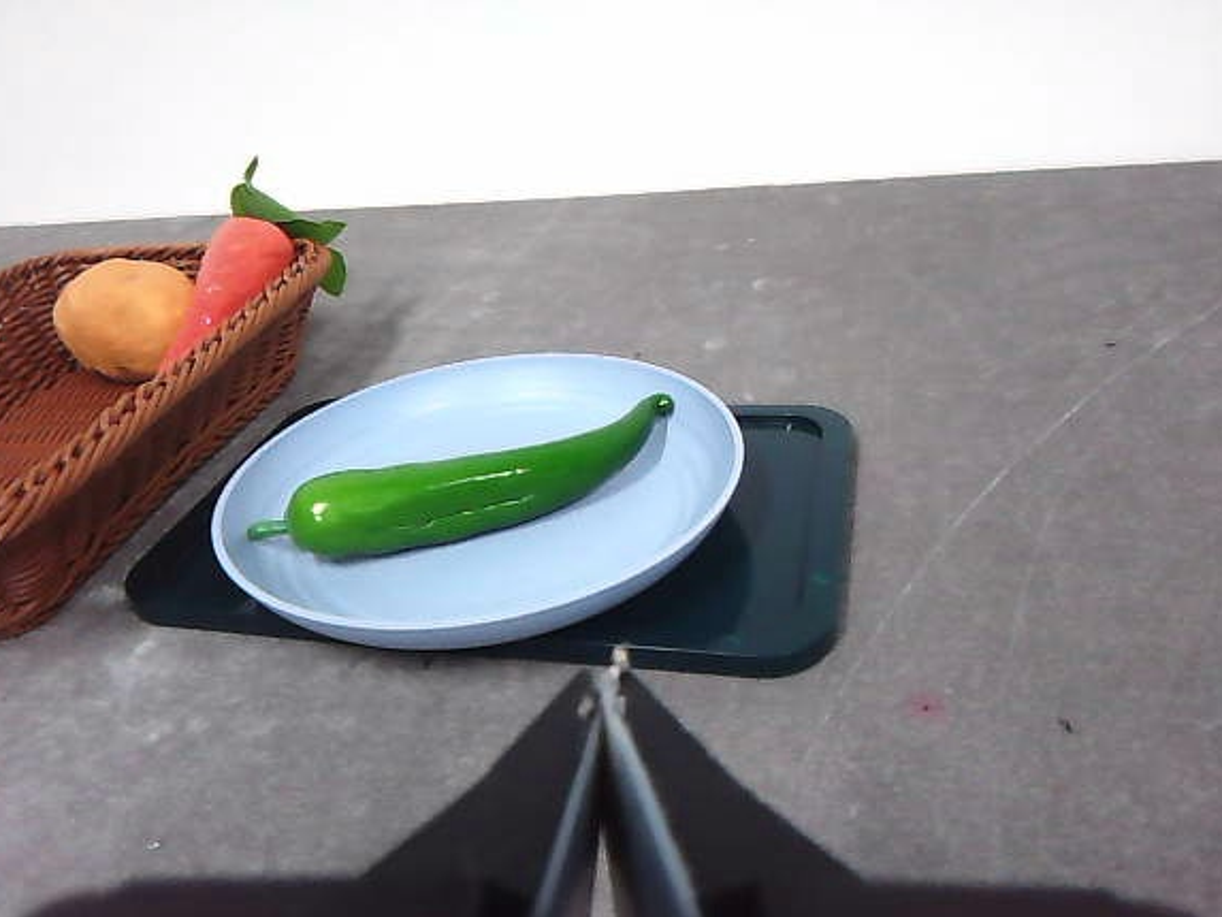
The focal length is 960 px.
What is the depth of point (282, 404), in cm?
50.4
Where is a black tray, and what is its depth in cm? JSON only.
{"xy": [749, 606], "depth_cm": 32.2}
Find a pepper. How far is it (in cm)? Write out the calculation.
Pixel: (346, 512)
Edge pixels: (458, 457), (476, 534)
Span in the image = sqrt((476 - 458)**2 + (534 - 457)**2) = 79 px
Actual span ~ 2.9 cm
Distance = focal length * actual span / span in the image = 960 * 2.9 / 79 = 35.2 cm
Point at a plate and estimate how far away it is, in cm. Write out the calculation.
Pixel: (536, 576)
Edge pixels: (217, 555), (740, 450)
Span in the image = sqrt((740 - 217)**2 + (555 - 450)**2) = 533 px
Actual span ~ 18.8 cm
Distance = focal length * actual span / span in the image = 960 * 18.8 / 533 = 33.9 cm
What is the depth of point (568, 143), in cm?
73.3
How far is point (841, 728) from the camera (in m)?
0.28
